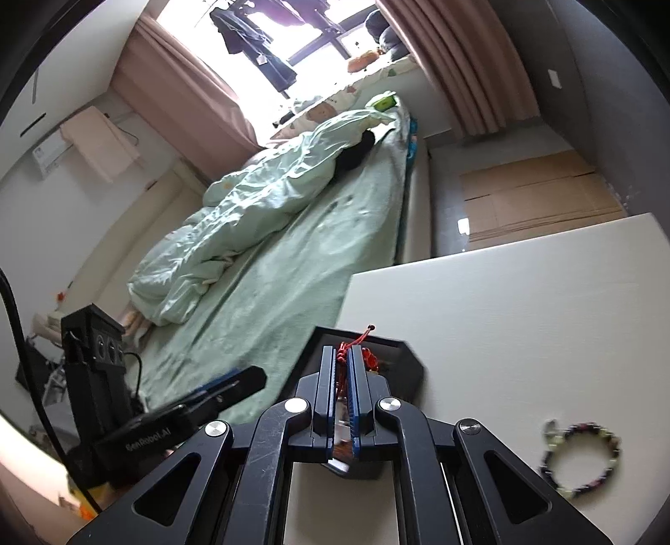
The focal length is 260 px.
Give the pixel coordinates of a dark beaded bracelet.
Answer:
[581, 460]

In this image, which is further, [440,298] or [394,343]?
[440,298]

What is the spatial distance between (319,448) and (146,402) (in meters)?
0.847

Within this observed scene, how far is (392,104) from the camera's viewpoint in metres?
1.046

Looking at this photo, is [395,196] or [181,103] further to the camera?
[181,103]

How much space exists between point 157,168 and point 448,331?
106.91 inches

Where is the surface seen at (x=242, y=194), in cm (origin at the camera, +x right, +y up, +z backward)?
(-43.1, 36.9, -113.2)

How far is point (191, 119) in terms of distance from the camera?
1.615 m

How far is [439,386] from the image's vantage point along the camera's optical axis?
199 millimetres

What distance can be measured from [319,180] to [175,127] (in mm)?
1977

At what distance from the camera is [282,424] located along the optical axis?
0.216 feet

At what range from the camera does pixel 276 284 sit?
503 millimetres

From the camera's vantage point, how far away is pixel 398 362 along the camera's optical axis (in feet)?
0.590

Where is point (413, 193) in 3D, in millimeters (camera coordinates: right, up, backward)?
(252, 256, -788)

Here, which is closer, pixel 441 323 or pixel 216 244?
pixel 441 323

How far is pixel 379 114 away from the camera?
70.3cm

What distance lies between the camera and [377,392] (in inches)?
3.36

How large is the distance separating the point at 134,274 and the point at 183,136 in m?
1.368
